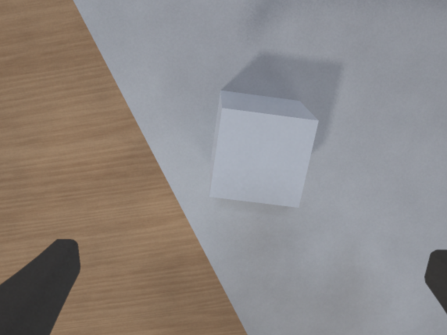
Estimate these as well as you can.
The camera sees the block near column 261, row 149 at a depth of 17.6 cm.
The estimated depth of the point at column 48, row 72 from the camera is 20.2 cm.
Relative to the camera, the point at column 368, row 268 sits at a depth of 24.6 cm.
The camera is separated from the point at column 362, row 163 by 22.2 cm.
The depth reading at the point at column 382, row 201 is 23.1 cm.
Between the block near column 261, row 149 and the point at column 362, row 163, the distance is 7.5 cm.
